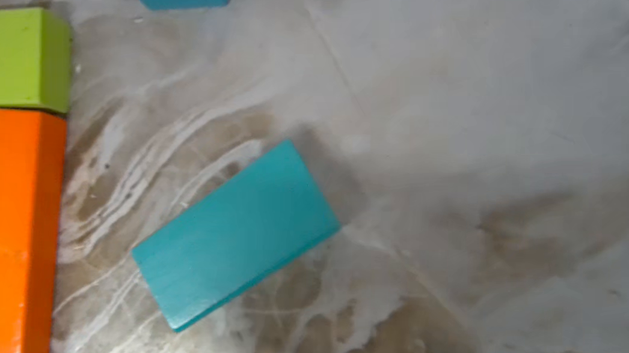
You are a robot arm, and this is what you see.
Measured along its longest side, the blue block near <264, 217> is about 6.0 centimetres.
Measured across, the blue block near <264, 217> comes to 2.9 centimetres.
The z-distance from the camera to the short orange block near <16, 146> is 13.6 centimetres.
